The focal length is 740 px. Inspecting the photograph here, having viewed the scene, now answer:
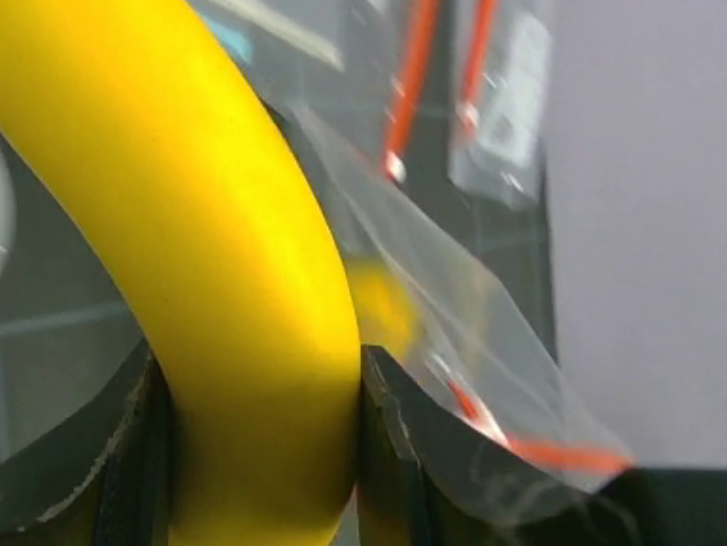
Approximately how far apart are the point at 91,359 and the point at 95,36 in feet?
0.909

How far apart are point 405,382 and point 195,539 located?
0.156 ft

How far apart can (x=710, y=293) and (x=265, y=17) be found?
495 mm

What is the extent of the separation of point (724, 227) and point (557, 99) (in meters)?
0.199

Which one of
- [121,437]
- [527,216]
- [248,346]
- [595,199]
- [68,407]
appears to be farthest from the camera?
[595,199]

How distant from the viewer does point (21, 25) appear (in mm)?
88

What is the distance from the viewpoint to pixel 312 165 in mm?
466

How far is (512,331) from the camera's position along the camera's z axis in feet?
2.228

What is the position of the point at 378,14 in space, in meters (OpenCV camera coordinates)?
(0.010, -0.181, 0.519)

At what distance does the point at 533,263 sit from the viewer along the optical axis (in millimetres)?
714

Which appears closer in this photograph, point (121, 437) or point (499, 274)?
point (121, 437)

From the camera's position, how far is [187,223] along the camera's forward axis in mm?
101

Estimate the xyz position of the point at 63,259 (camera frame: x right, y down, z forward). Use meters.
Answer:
(-0.139, -0.006, 0.330)

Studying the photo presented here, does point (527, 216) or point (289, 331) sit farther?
point (527, 216)

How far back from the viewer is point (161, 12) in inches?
3.82

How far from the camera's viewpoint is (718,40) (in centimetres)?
68.0

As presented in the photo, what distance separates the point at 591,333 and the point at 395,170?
1.156ft

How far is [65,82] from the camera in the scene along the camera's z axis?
9.1 centimetres

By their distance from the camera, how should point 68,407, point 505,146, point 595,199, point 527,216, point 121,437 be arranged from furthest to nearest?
point 595,199 > point 527,216 > point 505,146 > point 68,407 > point 121,437

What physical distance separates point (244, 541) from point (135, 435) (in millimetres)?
46

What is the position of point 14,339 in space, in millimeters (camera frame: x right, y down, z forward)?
(-153, 29, 310)

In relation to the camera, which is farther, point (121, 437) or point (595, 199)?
point (595, 199)

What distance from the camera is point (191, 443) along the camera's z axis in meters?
0.118
